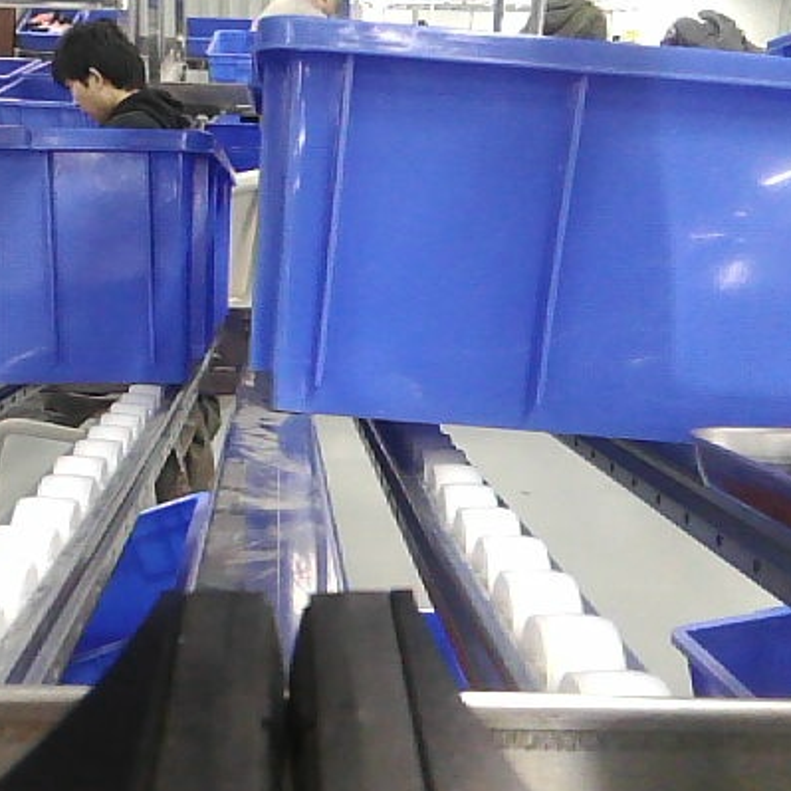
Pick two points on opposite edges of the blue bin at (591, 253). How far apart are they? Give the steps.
Actual span ≈ 17.7 cm
Opposite edges: (577, 433), (608, 44)
Apparent span = √((608 − 577)² + (433 − 44)²) = 390 px
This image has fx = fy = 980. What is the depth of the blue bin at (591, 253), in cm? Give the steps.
Distance = focal length × actual span / apparent span = 980 × 17.7 / 390 = 44.5 cm
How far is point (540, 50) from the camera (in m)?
0.398
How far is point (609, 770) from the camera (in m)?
0.167
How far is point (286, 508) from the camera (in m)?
0.354
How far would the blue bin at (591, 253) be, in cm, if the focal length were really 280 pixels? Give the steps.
Distance = focal length × actual span / apparent span = 280 × 17.7 / 390 = 12.7 cm
